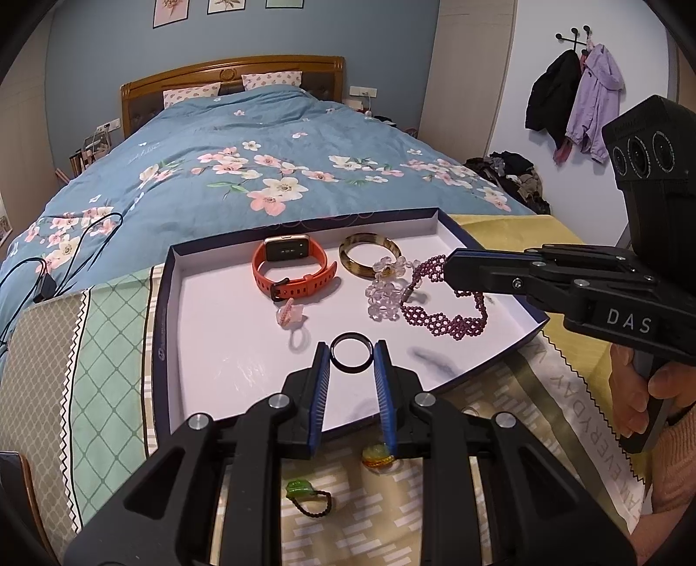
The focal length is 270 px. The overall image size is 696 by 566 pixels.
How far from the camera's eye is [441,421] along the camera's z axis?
0.220 ft

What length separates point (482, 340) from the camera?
205mm

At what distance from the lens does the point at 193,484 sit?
4.2 centimetres

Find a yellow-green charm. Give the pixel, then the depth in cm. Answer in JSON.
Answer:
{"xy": [378, 455], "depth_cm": 12.6}

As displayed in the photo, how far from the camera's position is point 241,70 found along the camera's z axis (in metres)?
1.384

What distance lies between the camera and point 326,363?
0.106 meters

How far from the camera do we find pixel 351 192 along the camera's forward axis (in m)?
0.537

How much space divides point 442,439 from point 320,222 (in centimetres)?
22.8

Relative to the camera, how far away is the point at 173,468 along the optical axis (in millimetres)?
47

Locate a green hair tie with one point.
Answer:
(304, 492)

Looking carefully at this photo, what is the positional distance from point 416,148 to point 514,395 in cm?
103.2

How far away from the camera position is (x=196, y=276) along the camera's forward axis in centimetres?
22.1

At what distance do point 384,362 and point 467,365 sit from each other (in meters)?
0.117

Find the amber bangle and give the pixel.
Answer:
[370, 255]

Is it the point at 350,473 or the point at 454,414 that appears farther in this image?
the point at 350,473

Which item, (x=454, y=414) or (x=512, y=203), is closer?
(x=454, y=414)

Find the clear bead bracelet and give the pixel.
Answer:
[385, 289]

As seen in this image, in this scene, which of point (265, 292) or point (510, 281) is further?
point (265, 292)

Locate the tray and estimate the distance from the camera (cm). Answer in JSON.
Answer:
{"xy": [209, 348], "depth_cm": 17.2}

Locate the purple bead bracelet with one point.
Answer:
(441, 318)

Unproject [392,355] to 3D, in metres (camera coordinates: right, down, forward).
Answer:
(0.030, 0.054, 0.189)

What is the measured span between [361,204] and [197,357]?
1.330 ft

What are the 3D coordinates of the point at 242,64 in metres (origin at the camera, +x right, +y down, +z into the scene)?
(-0.792, -1.597, 1.365)
